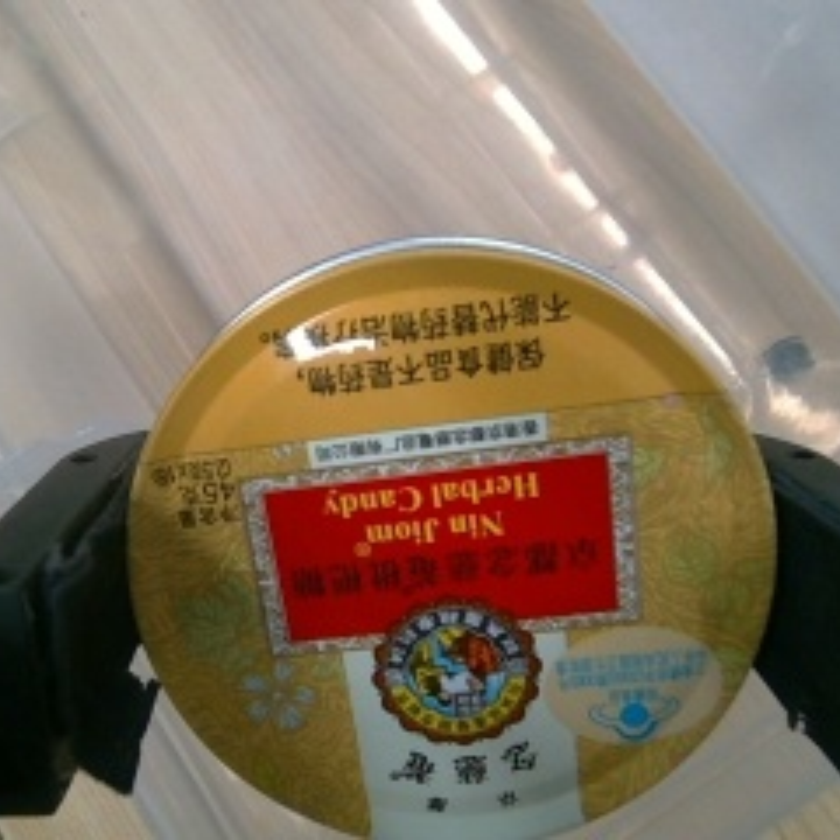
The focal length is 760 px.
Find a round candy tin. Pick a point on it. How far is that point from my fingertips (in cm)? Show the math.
Where the fingertips would meet: pixel (426, 464), depth ≈ 11.2 cm
Round candy tin: pixel (453, 516), depth ≈ 6.8 cm
Ahead = object depth − fingertip depth = 6.8 − 11.2 = -4.4 cm
Right of the fingertips ≈ -0.1 cm
Down from the fingertips ≈ 0.2 cm
Total distance = √(ahead² + right² + down²) = √((-4.4)² + (-0.1)² + 0.2²) = 4.4 cm
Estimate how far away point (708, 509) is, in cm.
6.8
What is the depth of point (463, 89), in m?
0.217
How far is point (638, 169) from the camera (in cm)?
20.9
